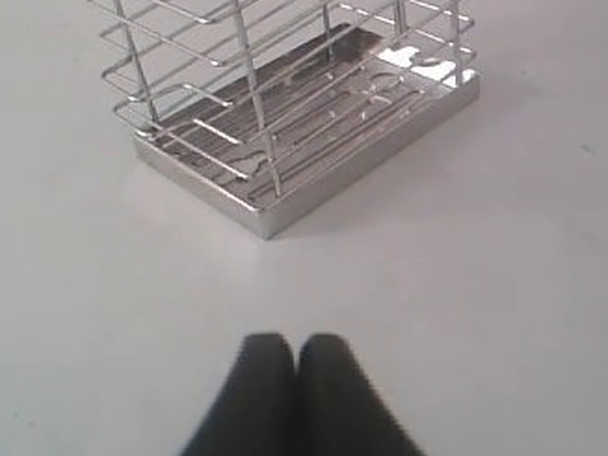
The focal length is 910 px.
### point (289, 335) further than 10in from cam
Yes

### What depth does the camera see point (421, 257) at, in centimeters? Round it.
38cm

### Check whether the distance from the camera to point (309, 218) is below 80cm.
Yes

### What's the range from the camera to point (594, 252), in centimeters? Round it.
37cm

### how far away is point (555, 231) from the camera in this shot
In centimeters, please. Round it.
38cm

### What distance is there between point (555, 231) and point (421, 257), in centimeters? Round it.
6cm

